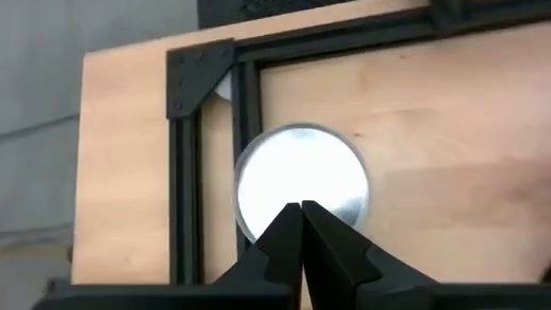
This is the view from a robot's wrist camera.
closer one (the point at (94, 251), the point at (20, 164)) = point at (94, 251)
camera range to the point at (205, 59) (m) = 0.27
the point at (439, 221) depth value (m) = 0.24
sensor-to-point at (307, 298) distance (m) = 0.25
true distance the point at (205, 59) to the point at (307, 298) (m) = 0.20
